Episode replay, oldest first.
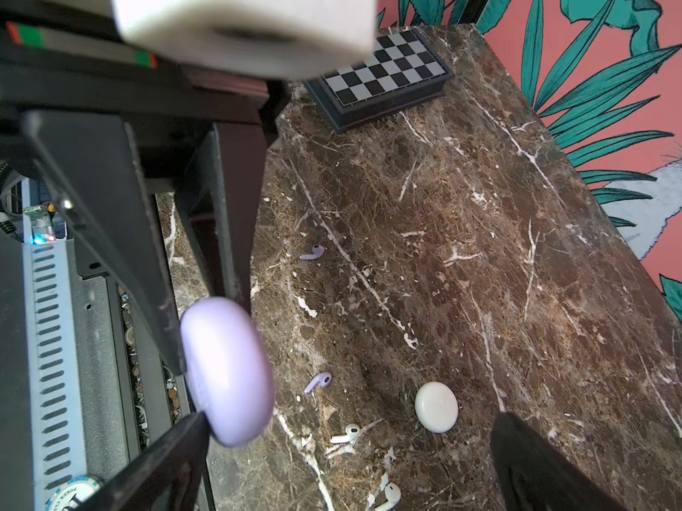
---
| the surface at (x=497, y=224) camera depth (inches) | 18.1 |
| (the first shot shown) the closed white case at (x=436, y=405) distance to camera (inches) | 12.5 |
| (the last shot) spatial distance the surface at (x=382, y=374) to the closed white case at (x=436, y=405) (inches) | 2.7 |
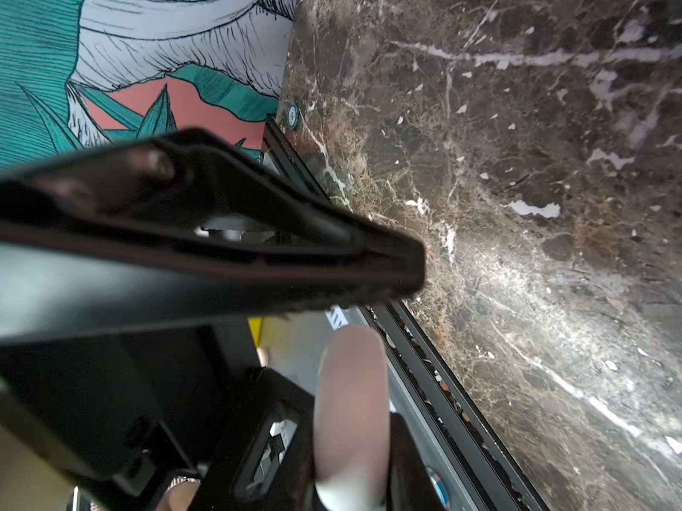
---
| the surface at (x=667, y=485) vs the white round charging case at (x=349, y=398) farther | surface at (x=667, y=485) |
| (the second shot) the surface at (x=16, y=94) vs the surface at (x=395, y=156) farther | surface at (x=16, y=94) |
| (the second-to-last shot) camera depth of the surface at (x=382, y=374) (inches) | 13.4 |
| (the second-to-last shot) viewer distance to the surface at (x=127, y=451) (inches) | 10.6 |
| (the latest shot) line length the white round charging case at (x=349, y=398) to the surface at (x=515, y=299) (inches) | 7.0 |
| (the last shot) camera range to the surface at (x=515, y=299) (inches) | 7.9 |
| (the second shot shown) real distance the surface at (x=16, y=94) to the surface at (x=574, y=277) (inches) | 27.0 |
